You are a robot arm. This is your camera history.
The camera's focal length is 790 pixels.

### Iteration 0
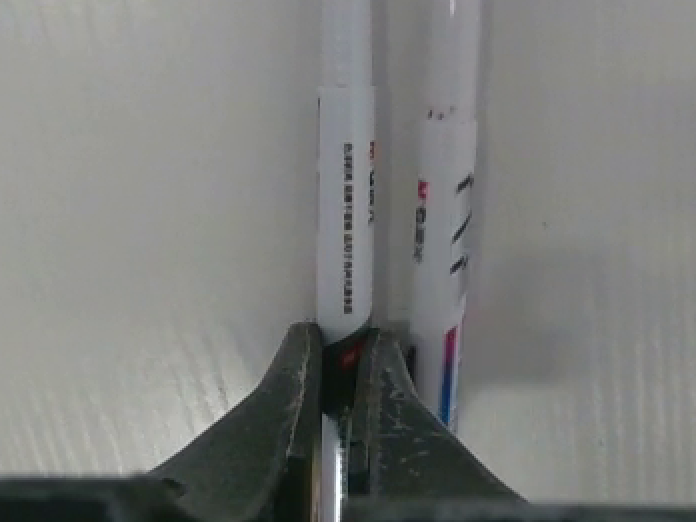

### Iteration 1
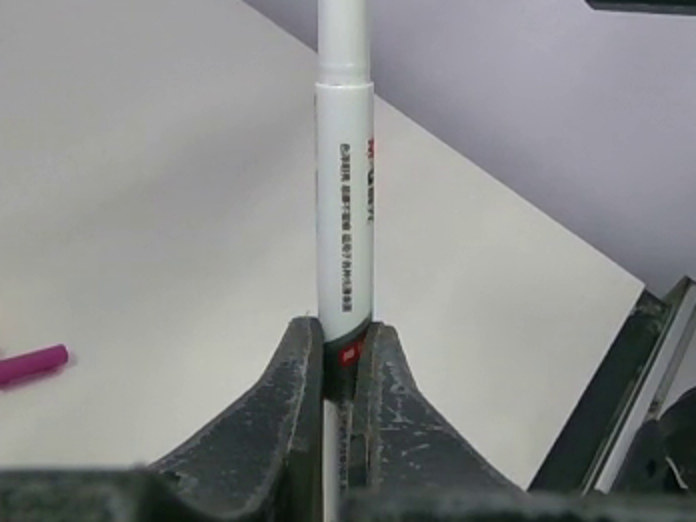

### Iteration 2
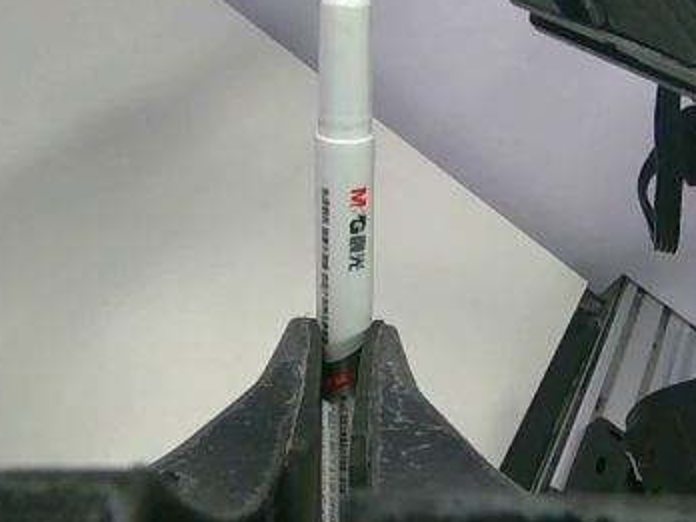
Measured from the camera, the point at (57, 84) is 561mm away.
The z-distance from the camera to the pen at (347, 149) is 125mm.
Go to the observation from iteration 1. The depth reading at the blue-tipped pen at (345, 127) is 128mm.
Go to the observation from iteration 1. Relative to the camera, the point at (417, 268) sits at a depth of 582mm.
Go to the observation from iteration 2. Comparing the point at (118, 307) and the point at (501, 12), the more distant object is the point at (501, 12).
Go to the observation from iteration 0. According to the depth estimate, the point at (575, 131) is 141mm from the camera.
